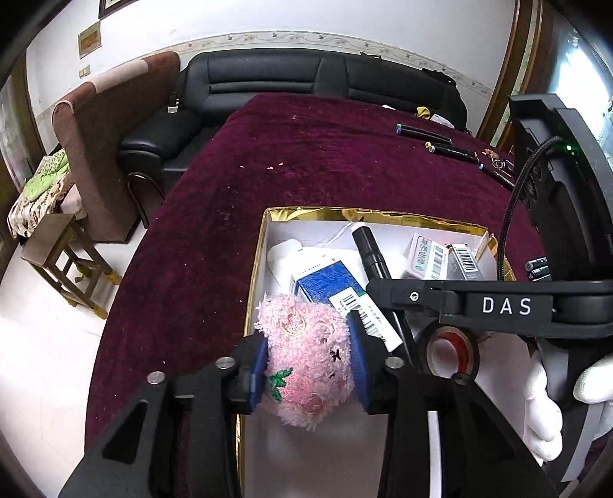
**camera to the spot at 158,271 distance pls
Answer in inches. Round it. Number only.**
7

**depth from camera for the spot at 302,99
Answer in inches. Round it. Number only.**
18

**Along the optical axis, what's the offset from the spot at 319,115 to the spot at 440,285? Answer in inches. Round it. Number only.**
-11

